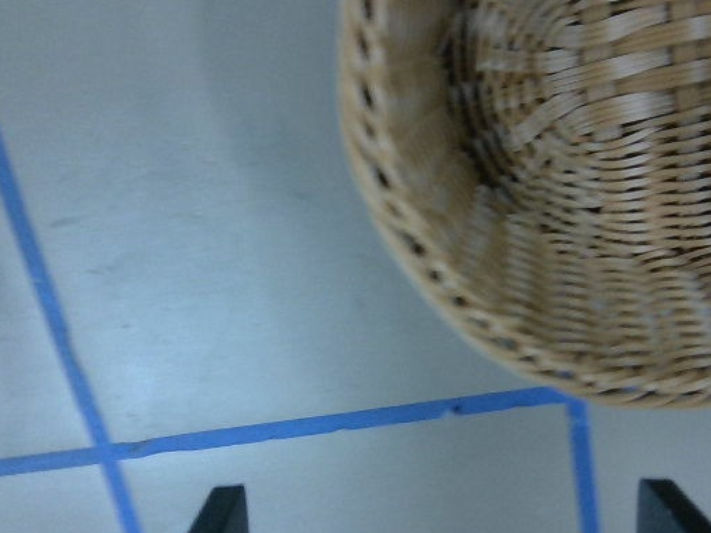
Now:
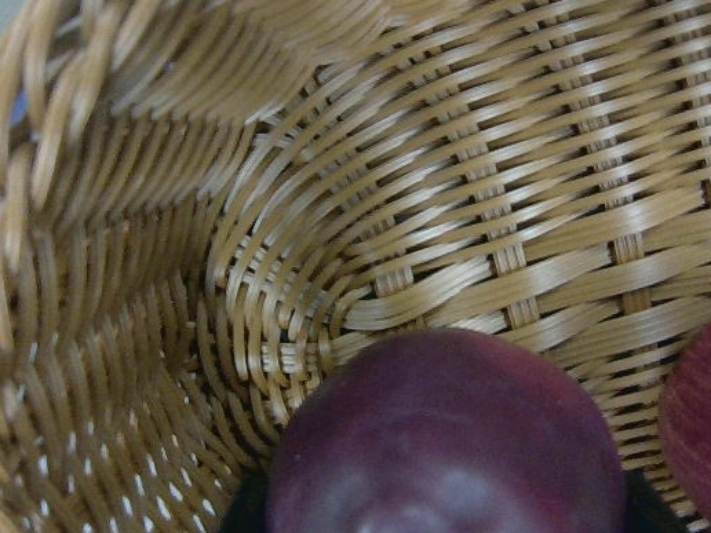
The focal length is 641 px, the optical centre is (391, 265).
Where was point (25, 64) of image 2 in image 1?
out of view
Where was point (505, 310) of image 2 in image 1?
[671, 48]
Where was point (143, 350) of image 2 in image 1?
[429, 24]
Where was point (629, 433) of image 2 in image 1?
out of view
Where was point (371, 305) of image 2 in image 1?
[575, 29]
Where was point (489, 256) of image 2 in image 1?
[667, 7]
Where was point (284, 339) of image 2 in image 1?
[511, 48]
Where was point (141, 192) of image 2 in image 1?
out of view
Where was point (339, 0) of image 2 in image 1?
out of view
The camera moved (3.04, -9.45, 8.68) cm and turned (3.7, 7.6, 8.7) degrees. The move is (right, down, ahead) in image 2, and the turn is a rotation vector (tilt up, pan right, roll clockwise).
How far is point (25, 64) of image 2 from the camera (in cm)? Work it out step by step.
Same point in image 1: out of view, so can't triangulate
Estimated depth ≈ 10.0 cm
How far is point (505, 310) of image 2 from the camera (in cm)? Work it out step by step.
Same point in image 1: (671, 48)
Lens distortion: small
With the camera's turn undone = (671, 48) rotated by (-3.7, -7.6, -8.7) degrees = (540, 71)
Disparity in y = 71 − 310 = -239 px
Pixels from centre = 71 − 265 = -194 px
Depth = (focal length × move down − pixels from centre × move ahead) ÷ disparity = (641 × (-9.45) − (-194) × 8.68) ÷ (-239) = (-6057.45 − (-1683.92)) ÷ (-239) = -4373.53 ÷ (-239) = 18.3 cm
